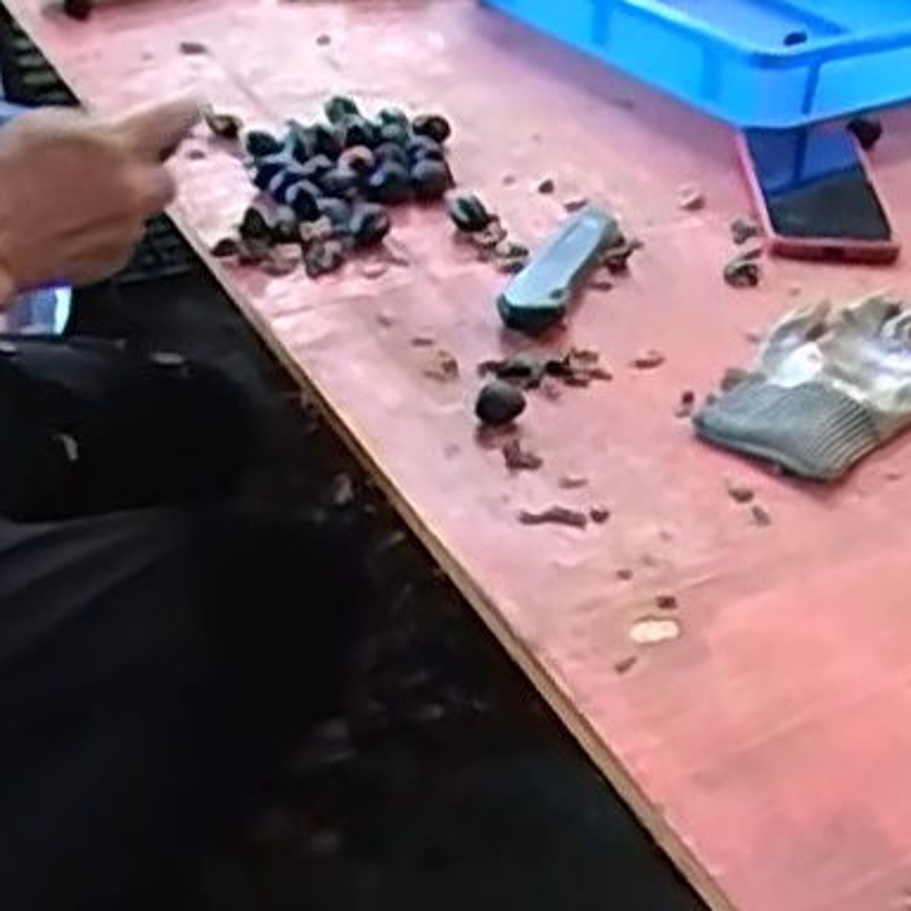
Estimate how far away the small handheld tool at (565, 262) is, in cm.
78.7
